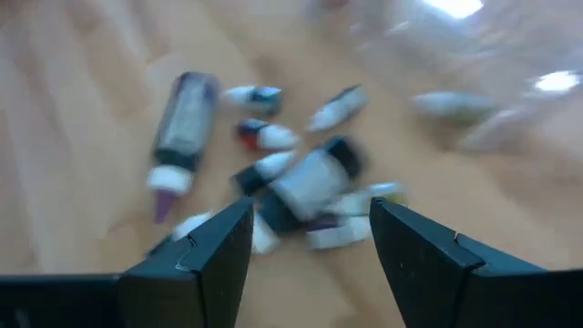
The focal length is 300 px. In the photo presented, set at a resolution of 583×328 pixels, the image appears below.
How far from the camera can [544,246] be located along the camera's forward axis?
0.621 ft

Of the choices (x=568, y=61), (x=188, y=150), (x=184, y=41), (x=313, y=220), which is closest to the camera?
(x=313, y=220)

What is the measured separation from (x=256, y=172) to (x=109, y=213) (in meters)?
0.124

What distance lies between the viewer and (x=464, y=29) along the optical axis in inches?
10.55

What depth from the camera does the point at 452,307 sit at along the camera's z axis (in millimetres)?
62

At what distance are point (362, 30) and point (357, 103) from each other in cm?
9.5

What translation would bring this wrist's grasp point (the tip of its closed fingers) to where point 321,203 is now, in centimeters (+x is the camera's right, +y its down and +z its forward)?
(0.9, 0.7, 8.4)

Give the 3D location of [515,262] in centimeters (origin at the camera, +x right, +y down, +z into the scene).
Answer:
(4.6, 2.0, 6.0)

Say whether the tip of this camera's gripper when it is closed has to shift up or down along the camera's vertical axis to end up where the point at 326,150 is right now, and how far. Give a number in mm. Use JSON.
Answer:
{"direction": "up", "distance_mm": 27}

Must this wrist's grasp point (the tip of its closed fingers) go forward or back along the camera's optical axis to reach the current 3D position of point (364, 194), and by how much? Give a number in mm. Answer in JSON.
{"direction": "forward", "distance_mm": 91}

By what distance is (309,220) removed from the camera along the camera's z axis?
0.642ft

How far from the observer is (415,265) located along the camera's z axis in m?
0.075

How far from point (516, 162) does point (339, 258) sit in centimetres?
14.6

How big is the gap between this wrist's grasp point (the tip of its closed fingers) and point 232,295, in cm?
4.2

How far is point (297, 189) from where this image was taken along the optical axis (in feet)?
0.621

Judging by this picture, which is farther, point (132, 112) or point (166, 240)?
point (132, 112)

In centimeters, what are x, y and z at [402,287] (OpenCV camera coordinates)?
(3.1, 3.5, 8.3)

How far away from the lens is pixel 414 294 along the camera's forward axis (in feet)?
0.253

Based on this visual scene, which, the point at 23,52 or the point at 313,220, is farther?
the point at 23,52

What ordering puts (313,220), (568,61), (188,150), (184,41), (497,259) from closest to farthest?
(497,259) < (313,220) < (188,150) < (568,61) < (184,41)

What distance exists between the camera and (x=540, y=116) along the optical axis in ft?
0.740

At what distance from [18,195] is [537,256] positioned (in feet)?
1.298

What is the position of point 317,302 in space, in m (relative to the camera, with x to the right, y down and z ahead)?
(0.017, 0.089, 0.191)

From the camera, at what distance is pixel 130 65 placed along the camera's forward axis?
0.982 feet

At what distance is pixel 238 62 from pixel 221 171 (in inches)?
4.45

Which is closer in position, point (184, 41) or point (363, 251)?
point (363, 251)

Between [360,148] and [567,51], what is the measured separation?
19.5 centimetres
